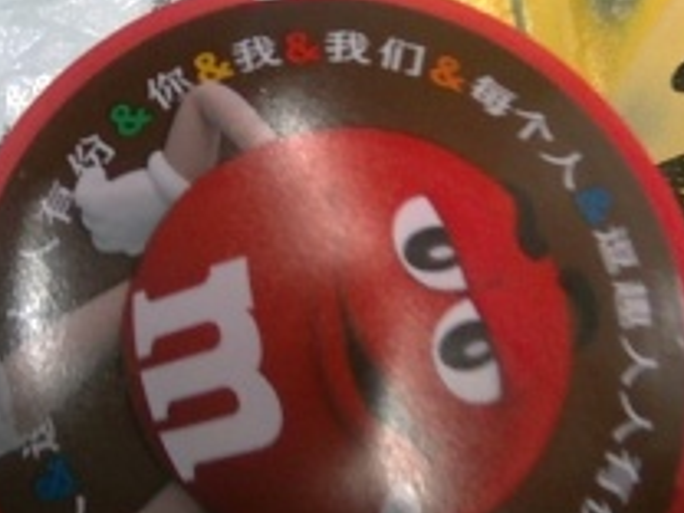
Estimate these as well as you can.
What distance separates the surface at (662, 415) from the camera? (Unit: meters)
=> About 0.059 metres
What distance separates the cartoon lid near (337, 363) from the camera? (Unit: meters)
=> About 0.053 metres
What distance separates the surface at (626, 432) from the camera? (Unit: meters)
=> About 0.059 metres
